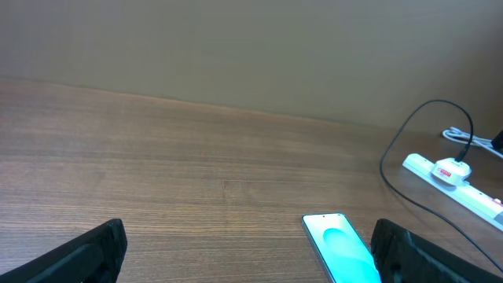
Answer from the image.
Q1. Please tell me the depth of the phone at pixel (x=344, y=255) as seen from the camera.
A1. 301 millimetres

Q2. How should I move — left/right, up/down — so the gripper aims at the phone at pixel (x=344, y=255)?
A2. Right by 111 millimetres, down by 182 millimetres

